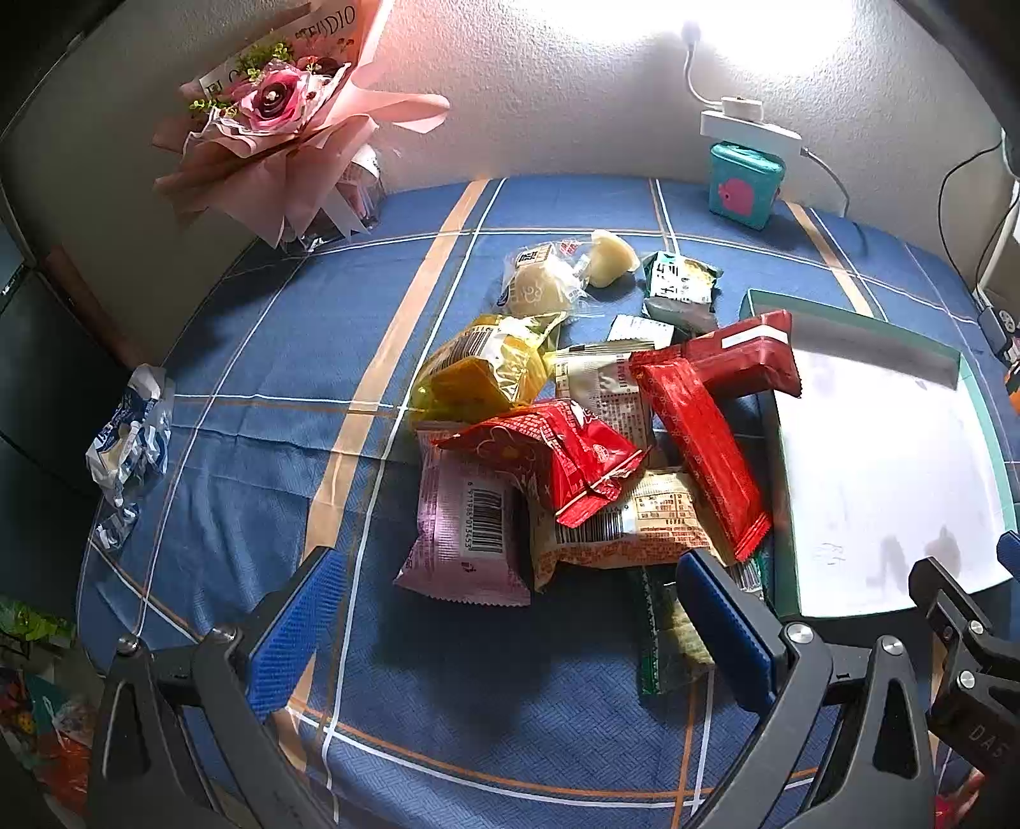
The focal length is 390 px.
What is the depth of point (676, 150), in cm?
36.3
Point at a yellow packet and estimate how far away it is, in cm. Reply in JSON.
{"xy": [490, 370], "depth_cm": 18.4}
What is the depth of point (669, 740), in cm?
14.0
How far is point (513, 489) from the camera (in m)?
0.20
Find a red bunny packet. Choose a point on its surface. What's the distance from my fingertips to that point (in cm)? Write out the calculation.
Where the fingertips would meet: at (507, 539), depth ≈ 13.1 cm
Red bunny packet: at (561, 453), depth ≈ 15.9 cm
Ahead = object depth − fingertip depth = 15.9 − 13.1 = 2.8 cm
Right of the fingertips ≈ 2.2 cm
Down from the fingertips ≈ -2.8 cm
Total distance = √(ahead² + right² + down²) = √(2.8² + 2.2² + (-2.8)²) = 4.5 cm
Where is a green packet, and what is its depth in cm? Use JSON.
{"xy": [674, 657], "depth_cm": 15.7}
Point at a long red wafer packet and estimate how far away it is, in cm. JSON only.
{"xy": [674, 389], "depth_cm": 18.9}
